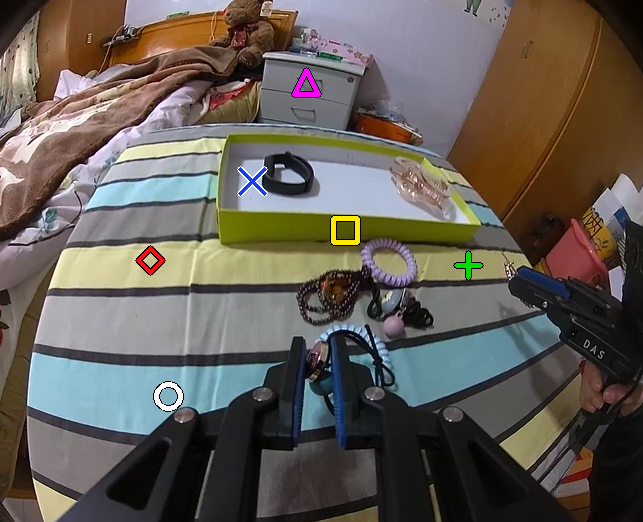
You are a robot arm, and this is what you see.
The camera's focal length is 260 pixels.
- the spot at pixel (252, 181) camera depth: 26 cm.
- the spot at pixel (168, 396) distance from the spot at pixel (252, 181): 22 cm.
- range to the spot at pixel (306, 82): 84 cm.
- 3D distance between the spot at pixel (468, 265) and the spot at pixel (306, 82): 95 cm.
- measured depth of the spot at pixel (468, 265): 25 cm.
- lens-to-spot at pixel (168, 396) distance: 11 cm.
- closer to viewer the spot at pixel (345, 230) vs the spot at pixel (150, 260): The spot at pixel (150, 260).
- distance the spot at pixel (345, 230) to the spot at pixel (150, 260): 16 cm.
